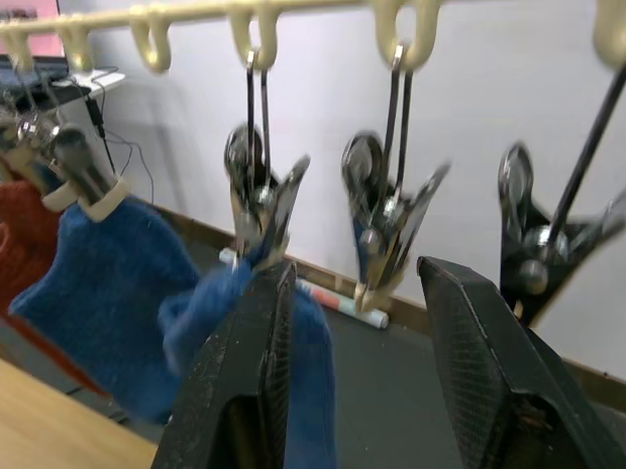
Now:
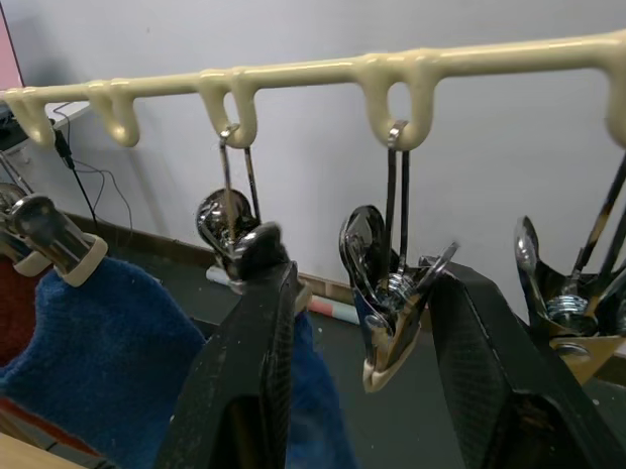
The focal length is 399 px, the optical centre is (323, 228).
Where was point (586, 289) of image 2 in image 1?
moved
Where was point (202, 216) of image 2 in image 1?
moved
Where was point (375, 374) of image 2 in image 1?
moved
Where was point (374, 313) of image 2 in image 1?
moved
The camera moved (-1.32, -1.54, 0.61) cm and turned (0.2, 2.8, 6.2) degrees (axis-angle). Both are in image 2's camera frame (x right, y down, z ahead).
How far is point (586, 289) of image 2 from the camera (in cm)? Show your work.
Match in image 1: it moved, so can't triangulate
Estimated depth: about 9.0 cm
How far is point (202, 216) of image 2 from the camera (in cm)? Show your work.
Match in image 1: it moved, so can't triangulate
Estimated depth: about 11.5 cm
